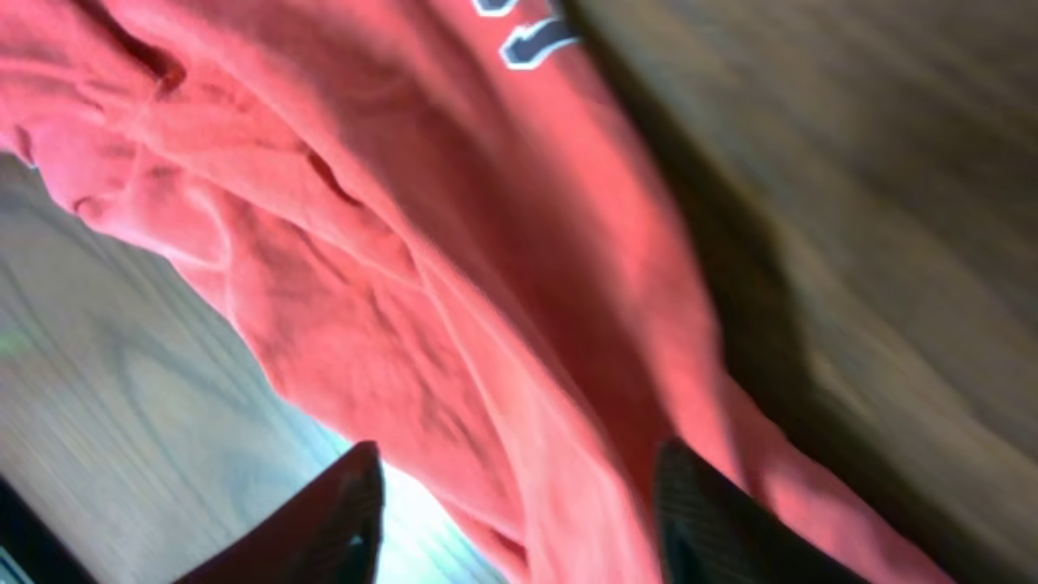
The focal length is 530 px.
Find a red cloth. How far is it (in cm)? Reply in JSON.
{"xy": [394, 193], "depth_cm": 16.1}
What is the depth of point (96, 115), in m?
0.195
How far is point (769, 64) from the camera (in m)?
0.153
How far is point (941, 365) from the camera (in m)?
0.154
